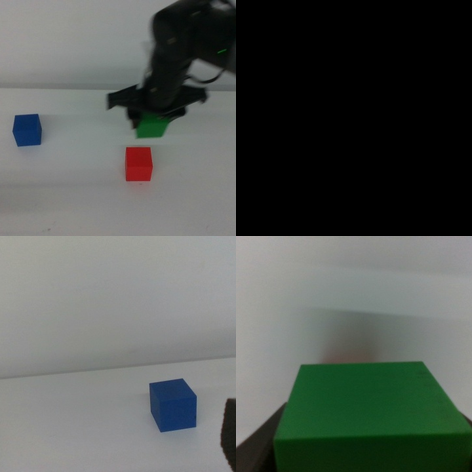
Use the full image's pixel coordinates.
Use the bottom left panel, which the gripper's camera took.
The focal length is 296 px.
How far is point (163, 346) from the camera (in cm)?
61.1
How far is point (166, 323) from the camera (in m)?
0.592
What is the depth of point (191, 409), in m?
0.394
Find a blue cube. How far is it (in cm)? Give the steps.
Location: (172, 405)
Opposite edges: (170, 380), (177, 429)
Size in pixels = √((177 − 170)² + (429 − 380)²) = 49 px
Real size ≈ 6.9 cm
Depth = focal length × real size / size in pixels = 296 × 6.9 / 49 = 41.7 cm
